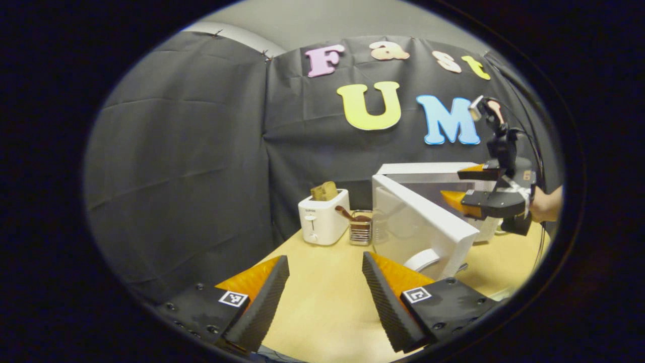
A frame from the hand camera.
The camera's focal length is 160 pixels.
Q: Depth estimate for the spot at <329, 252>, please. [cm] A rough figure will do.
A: The depth is 50 cm.
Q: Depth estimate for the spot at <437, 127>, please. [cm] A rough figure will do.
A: Roughly 66 cm from the viewpoint.
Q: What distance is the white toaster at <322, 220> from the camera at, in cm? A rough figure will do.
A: Depth: 51 cm.
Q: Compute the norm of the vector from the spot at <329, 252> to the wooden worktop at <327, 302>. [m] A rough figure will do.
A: Roughly 0.23 m.
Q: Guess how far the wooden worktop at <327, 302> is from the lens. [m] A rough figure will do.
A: The camera is 0.28 m from the wooden worktop at <327, 302>.
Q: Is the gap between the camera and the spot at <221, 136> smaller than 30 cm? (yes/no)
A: no
